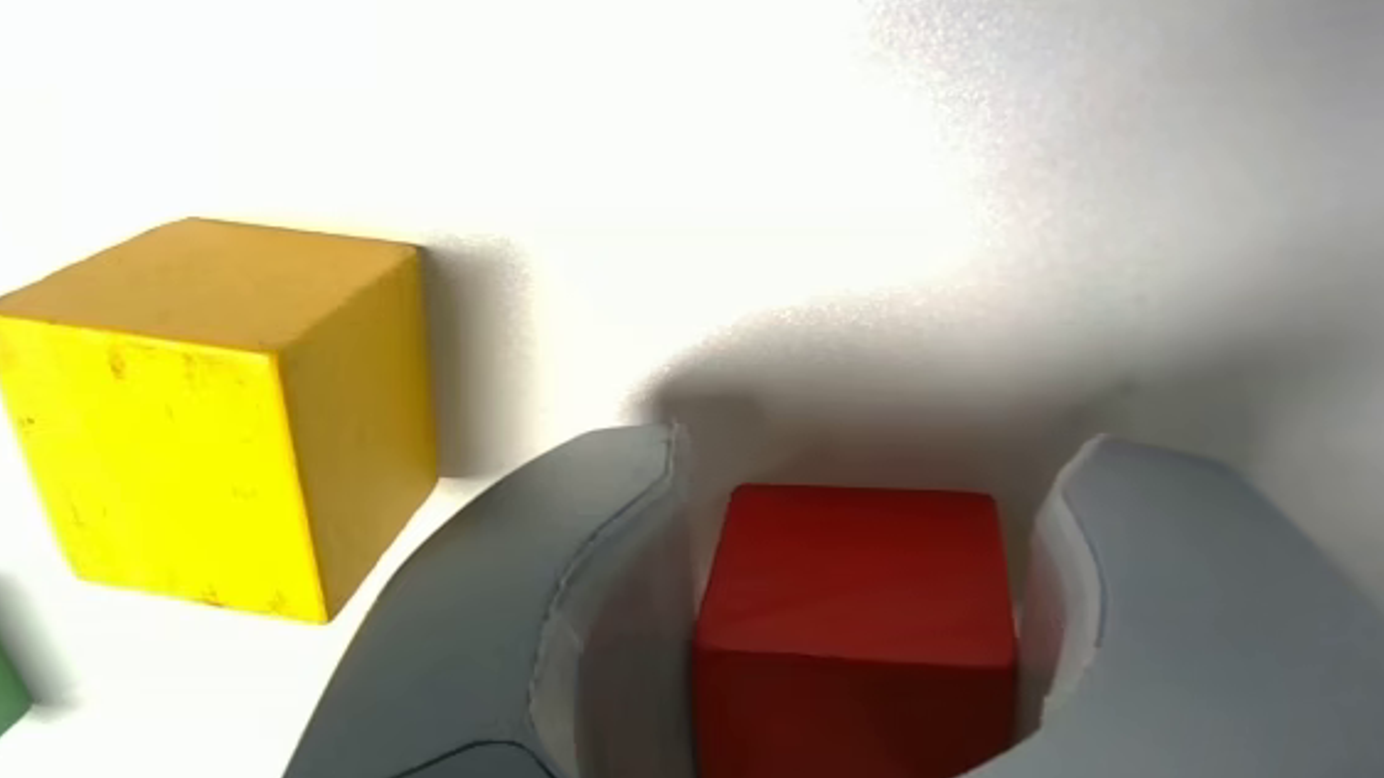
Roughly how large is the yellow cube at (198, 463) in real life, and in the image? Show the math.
True size: about 5.5 cm
Edge pixels: (182, 597), (228, 223)
Size in pixels = sqrt((228 - 182)^2 + (597 - 223)^2) = 377 px
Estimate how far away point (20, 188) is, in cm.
14.9
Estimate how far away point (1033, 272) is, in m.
0.13
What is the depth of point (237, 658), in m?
0.20
